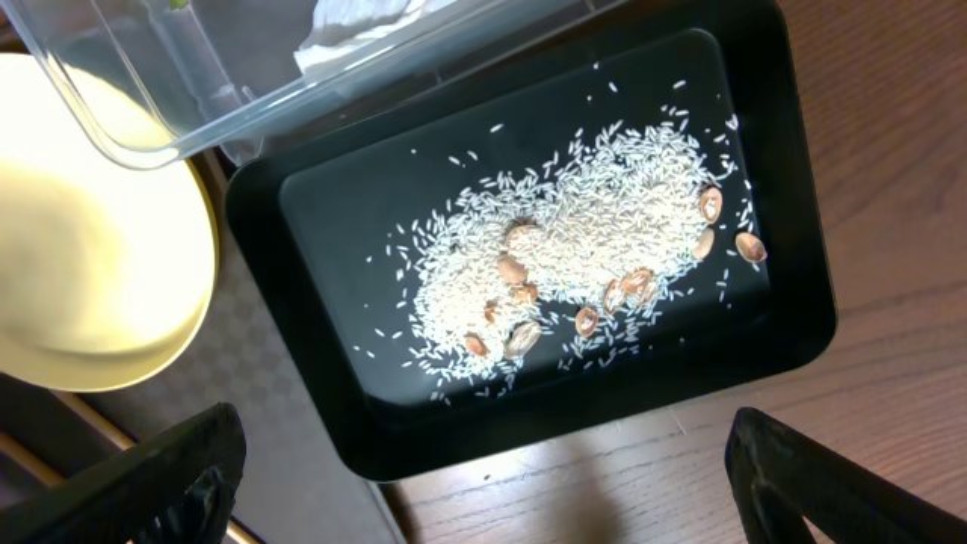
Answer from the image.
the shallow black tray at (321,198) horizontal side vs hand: left
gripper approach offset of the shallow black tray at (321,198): 19 cm
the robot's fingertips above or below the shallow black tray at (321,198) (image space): below
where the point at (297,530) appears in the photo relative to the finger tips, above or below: below
